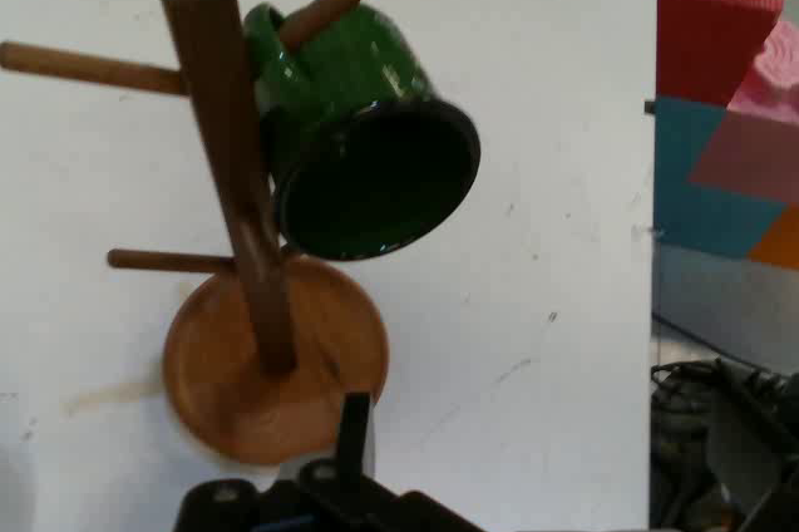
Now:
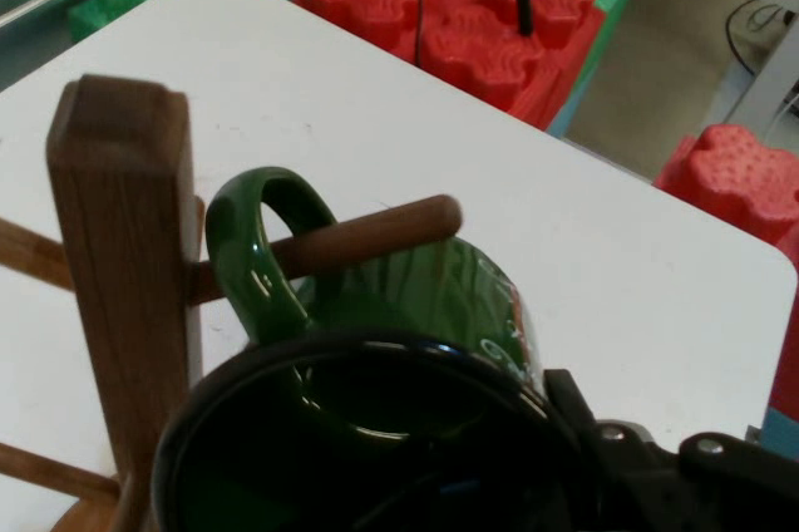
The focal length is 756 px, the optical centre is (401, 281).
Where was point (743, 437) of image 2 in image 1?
[641, 112]
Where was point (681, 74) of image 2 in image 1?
out of view
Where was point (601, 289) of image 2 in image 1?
[502, 38]
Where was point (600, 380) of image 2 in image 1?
[522, 110]
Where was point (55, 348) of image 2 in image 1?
[99, 230]
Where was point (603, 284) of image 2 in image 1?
[502, 34]
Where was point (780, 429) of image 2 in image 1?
[689, 115]
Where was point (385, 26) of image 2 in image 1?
out of view
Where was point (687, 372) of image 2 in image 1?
[587, 79]
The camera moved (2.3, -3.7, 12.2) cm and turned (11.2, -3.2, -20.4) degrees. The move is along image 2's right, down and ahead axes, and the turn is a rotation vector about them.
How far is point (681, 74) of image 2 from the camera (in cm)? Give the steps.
Same point in image 1: out of view, so can't triangulate
Estimated depth ≈ 179.9 cm
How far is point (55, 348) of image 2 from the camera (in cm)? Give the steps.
Same point in image 1: (99, 230)
Lens distortion: small
Without the rotation = (99, 230) rotated by (-11.2, 3.2, 20.4) degrees = (158, 282)
Parallax in x = 158 - 55 = 103 px
Pixels from centre = 158 - 401 = -243 px
Depth = (focal length × move right - pixels from centre × move ahead) / parallax = (756 × 2.3 - (-243) × 12.2) / 103 = (1738.8 - (-2964.6)) / 103 = 4703.4 / 103 = 45.7 cm
